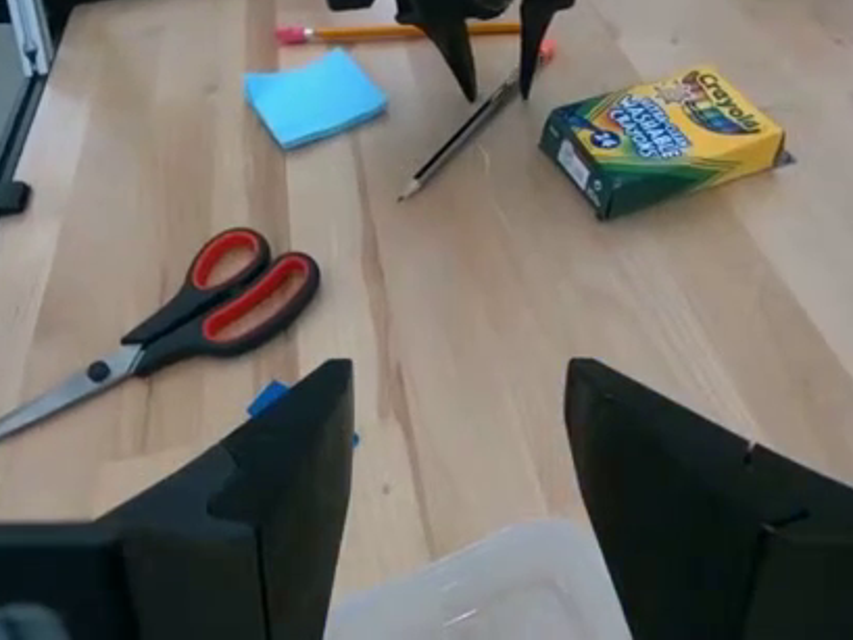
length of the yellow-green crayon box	106 mm
